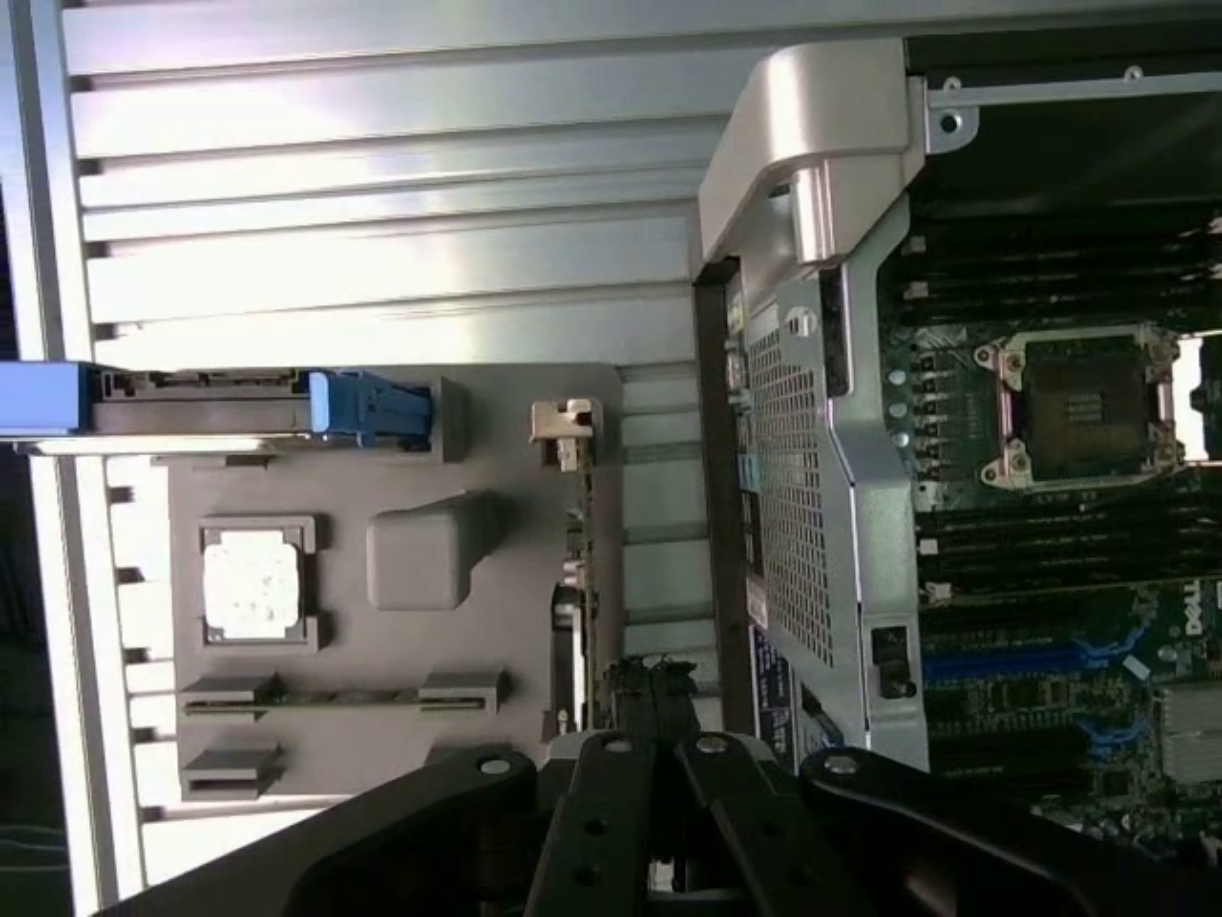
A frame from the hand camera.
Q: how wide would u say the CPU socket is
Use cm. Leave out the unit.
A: 8.2
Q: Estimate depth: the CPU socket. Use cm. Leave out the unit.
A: 35.0
